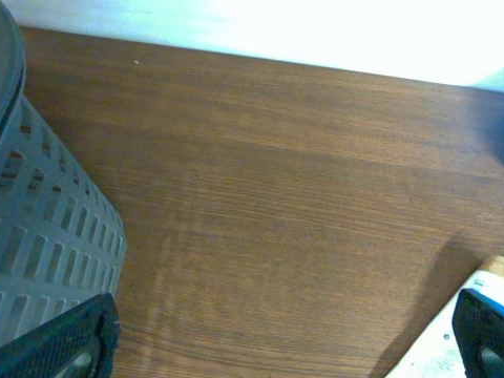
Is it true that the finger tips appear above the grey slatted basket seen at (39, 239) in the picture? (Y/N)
N
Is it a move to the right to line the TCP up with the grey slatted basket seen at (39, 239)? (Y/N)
N
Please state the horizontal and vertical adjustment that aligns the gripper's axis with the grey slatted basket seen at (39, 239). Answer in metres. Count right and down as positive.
(-0.164, 0.055)
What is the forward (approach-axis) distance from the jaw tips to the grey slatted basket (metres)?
0.114
